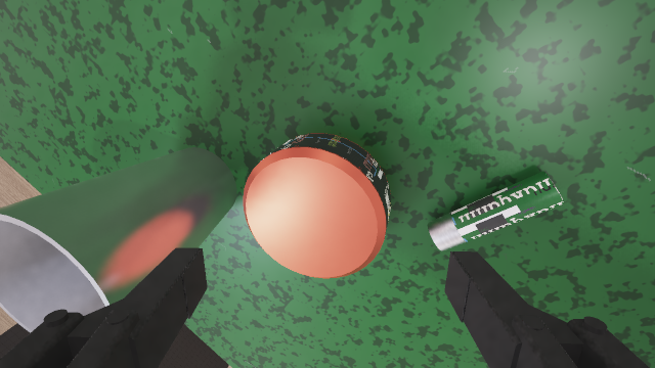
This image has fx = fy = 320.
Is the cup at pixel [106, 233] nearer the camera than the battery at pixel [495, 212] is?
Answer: Yes
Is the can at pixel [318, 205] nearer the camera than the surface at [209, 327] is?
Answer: Yes
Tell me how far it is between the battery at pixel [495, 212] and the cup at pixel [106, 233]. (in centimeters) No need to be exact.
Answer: 18 centimeters or so.
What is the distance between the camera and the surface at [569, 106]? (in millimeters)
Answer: 153 millimeters, roughly.
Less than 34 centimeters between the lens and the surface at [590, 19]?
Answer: Yes
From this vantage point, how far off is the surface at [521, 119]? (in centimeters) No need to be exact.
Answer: About 16 centimeters from the camera.
